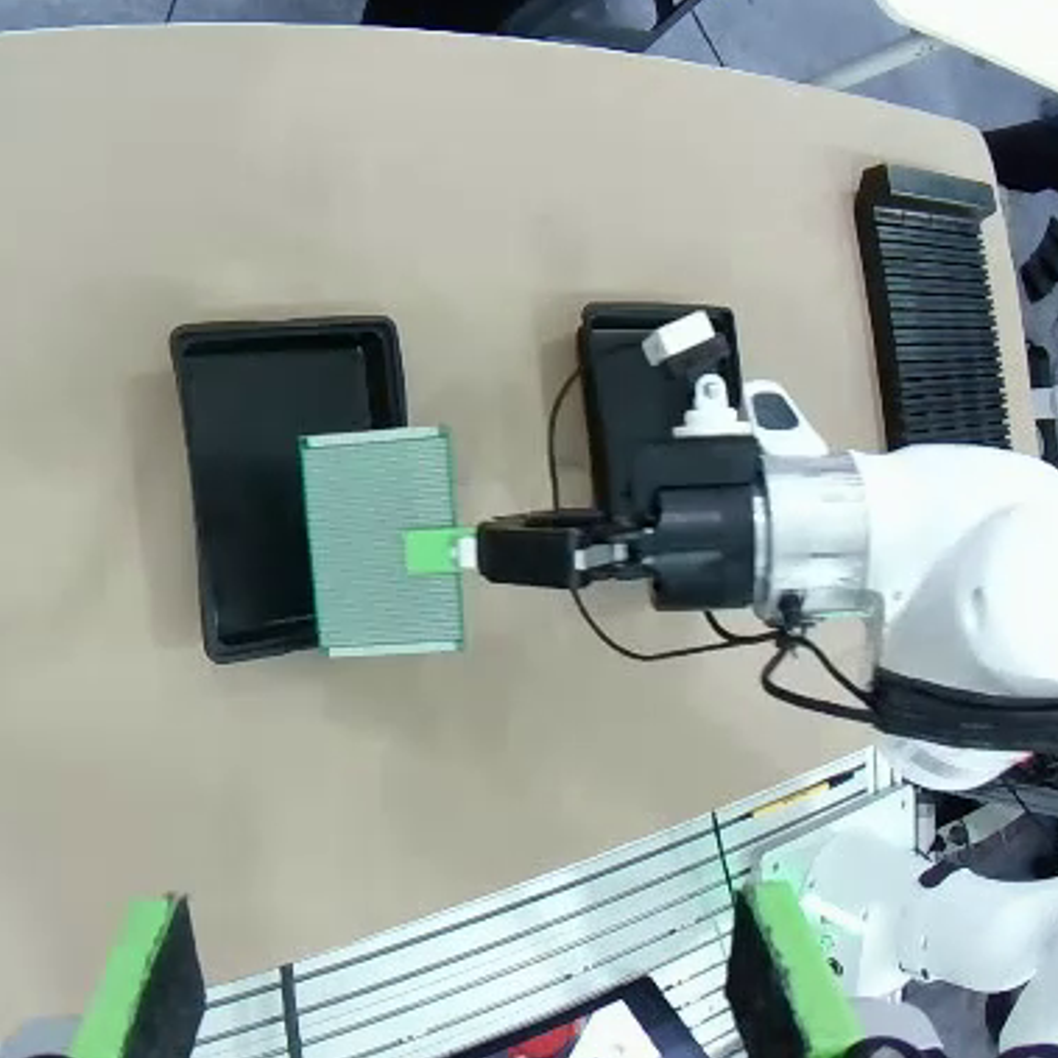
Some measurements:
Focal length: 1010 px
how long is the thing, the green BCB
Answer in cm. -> 11.8cm
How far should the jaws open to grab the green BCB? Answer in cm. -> 8.2cm
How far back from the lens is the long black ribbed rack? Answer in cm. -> 83.5cm
